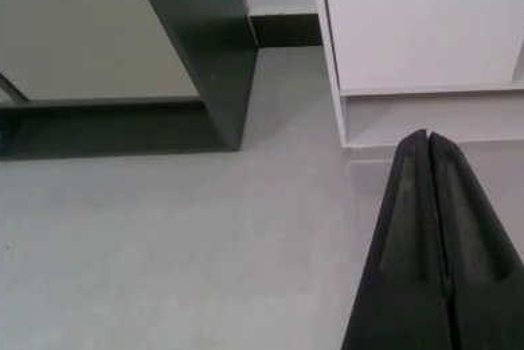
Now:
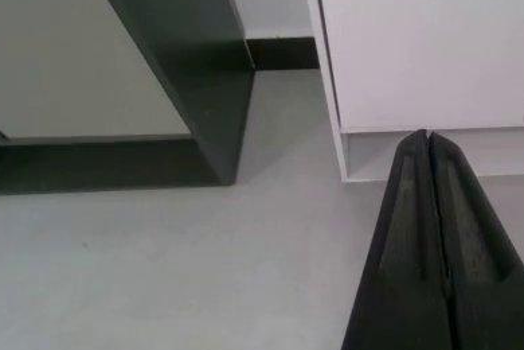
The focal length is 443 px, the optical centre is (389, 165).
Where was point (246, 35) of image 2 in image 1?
[250, 12]
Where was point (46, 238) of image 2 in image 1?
[62, 200]
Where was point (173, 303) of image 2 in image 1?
[183, 257]
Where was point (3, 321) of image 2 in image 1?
[24, 273]
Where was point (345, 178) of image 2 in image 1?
[345, 143]
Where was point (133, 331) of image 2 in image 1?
[146, 282]
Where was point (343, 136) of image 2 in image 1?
[342, 99]
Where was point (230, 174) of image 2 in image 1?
[236, 140]
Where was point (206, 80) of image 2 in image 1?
[213, 47]
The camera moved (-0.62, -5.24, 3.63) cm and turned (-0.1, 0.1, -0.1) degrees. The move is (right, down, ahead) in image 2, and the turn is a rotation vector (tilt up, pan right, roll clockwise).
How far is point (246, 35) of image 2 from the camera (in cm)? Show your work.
Match in image 1: (250, 12)
Lens distortion: small
With the camera's turn undone = (250, 12) rotated by (0.1, -0.1, 0.1) degrees = (249, 11)
Shift in y = 11 − 35 = -24 px
Pixels from centre = 11 − 165 = -154 px
Depth = (focal length × move down − pixels from centre × move ahead) / shift = (443 × (-5.24) − (-154) × 3.63) / (-24) = (-2321.32 − (-559.02)) / (-24) = -1762.3 / (-24) = 73.4 cm
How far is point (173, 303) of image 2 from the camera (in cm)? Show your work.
Match in image 1: (183, 257)
Lens distortion: small
With the camera's turn undone = (183, 257) rotated by (0.1, -0.1, 0.1) degrees = (182, 256)
Shift in y = 256 − 303 = -47 px
Pixels from centre = 256 − 165 = 91 px
Depth = (focal length × move down − pixels from centre × move ahead) / shift = (443 × (-5.24) − 91 × 3.63) / (-47) = (-2321.32 − 330.33) / (-47) = -2651.65 / (-47) = 56.4 cm
